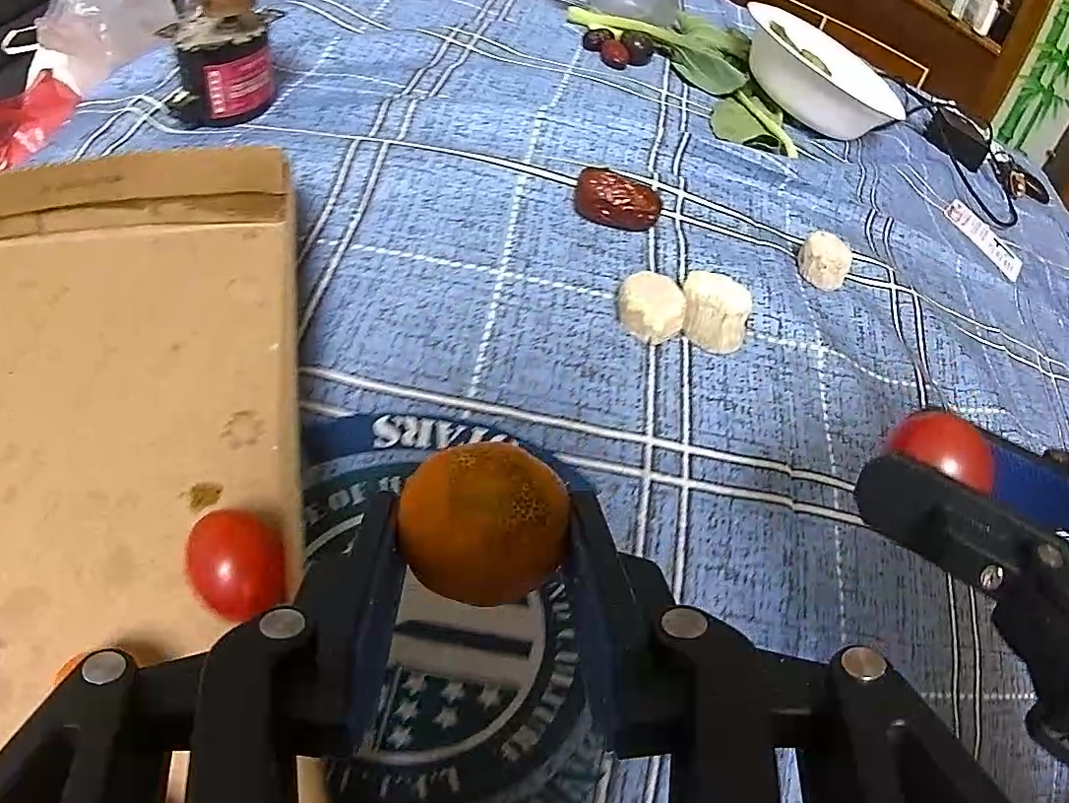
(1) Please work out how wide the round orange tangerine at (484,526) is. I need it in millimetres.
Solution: I'd estimate 31mm.
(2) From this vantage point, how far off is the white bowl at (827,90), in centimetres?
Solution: 34.7cm from the camera.
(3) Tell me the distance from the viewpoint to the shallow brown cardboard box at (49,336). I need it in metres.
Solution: Close to 0.202m.
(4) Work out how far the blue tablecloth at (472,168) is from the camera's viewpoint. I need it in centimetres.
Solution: Depth: 29.7cm.
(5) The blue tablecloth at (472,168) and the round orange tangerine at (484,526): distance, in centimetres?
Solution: Looks like 23.1cm.
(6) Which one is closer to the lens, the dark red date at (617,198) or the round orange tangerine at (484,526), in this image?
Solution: the round orange tangerine
